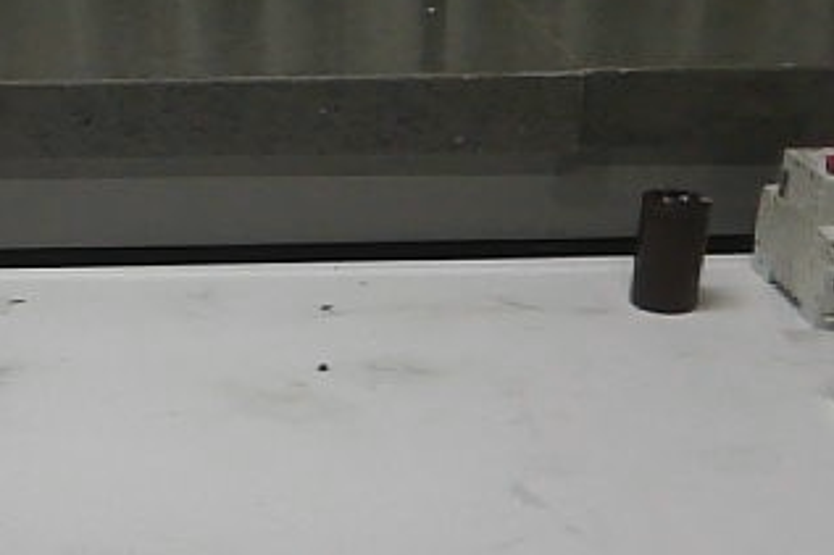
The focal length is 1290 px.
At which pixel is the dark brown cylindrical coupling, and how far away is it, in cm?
(669, 224), 57.6 cm
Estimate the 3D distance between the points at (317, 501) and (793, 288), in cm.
27.6
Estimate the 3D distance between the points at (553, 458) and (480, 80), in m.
0.222
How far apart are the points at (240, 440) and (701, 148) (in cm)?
29.6
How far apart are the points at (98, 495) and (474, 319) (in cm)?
21.8
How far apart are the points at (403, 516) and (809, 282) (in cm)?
25.4
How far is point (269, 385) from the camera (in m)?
0.538
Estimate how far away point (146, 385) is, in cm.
54.0
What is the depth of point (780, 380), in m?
0.535
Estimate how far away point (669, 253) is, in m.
0.577
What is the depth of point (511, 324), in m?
0.590
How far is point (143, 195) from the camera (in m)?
0.656
